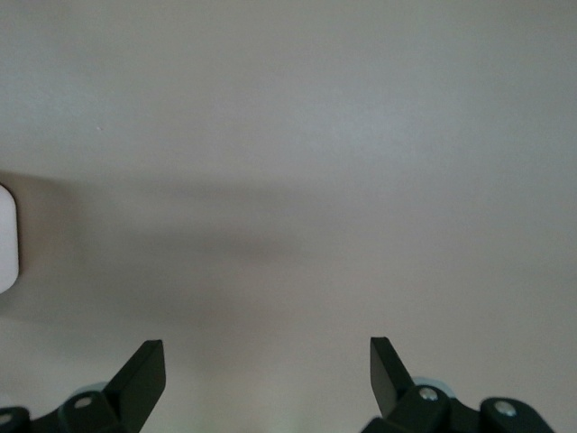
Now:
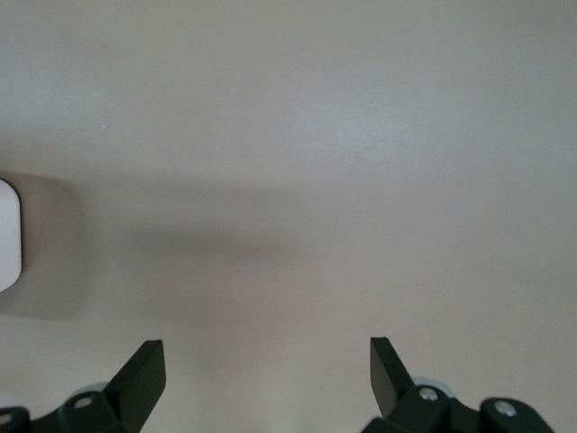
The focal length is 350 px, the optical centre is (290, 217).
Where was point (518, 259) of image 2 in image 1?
[517, 257]
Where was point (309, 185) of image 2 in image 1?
[305, 184]
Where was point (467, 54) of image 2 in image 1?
[462, 50]
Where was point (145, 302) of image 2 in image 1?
[142, 303]
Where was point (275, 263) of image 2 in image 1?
[271, 264]
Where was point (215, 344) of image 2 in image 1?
[213, 344]
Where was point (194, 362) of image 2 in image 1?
[192, 362]
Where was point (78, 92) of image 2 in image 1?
[72, 94]
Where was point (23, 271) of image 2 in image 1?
[21, 274]
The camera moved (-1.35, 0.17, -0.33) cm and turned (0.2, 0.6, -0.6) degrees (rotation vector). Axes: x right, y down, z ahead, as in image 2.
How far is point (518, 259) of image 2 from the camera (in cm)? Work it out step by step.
Same point in image 1: (517, 257)
Lens distortion: small
Corrected for the turn = (517, 257) rotated by (-0.2, -0.6, 0.6) degrees = (511, 260)
Parallax in x = 511 − 518 = -7 px, too small to triangulate
Depth ≈ 58.0 cm
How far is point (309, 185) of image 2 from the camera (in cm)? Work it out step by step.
Same point in image 1: (305, 184)
Lens distortion: small
Corrected for the turn = (305, 184) rotated by (-0.2, -0.6, 0.6) degrees = (302, 185)
Parallax in x = 302 − 309 = -7 px, too small to triangulate
Depth ≈ 56.7 cm
